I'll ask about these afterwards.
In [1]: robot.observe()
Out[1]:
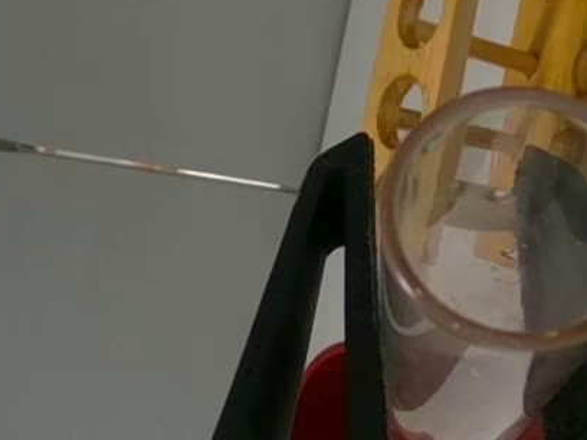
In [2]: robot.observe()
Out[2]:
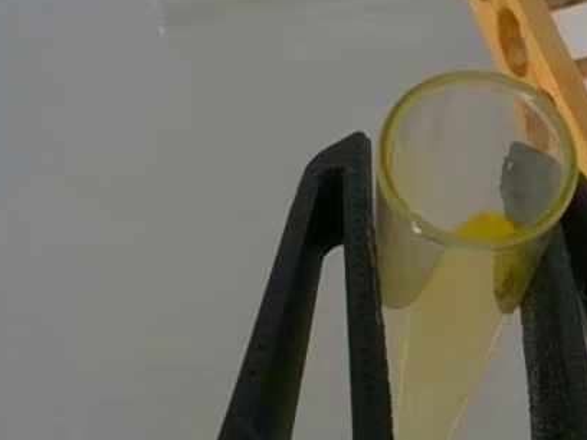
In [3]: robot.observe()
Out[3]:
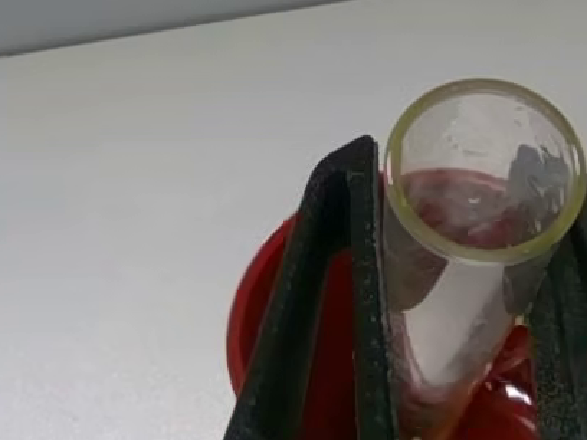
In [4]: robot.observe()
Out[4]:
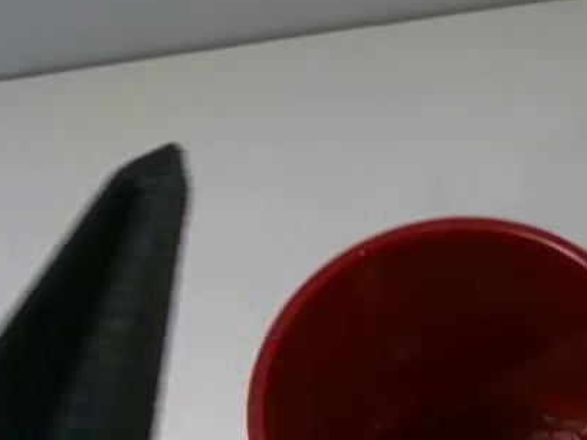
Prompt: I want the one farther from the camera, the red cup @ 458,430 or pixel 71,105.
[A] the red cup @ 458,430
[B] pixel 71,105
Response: [B]

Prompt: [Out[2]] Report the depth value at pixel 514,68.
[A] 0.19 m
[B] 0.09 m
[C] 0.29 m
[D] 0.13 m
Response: [C]

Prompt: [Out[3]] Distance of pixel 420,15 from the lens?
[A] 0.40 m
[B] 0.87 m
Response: [A]

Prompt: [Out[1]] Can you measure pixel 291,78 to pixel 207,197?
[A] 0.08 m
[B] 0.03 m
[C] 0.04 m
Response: [A]

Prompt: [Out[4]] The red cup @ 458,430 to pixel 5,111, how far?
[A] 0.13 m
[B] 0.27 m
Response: [B]

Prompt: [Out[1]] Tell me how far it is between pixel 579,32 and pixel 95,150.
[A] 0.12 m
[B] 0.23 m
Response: [B]

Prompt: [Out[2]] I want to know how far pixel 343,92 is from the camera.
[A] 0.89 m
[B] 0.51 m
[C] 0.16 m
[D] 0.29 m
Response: [B]

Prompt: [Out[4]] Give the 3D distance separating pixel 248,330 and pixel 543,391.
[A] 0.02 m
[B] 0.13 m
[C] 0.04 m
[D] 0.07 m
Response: [B]

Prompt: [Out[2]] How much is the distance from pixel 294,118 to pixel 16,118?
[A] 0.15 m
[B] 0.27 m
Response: [A]

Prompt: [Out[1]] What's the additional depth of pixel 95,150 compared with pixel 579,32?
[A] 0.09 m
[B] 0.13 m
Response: [B]

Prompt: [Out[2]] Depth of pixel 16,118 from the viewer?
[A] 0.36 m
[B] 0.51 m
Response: [B]

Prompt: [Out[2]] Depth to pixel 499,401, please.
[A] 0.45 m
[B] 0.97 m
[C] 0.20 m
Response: [A]

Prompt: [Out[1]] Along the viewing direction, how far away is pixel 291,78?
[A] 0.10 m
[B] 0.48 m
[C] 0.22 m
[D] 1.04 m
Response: [B]

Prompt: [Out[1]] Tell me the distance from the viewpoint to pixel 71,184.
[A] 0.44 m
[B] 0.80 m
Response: [A]

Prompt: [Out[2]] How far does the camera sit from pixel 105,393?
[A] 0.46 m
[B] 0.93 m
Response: [A]

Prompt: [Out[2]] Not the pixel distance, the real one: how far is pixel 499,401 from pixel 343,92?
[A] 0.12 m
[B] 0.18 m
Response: [B]

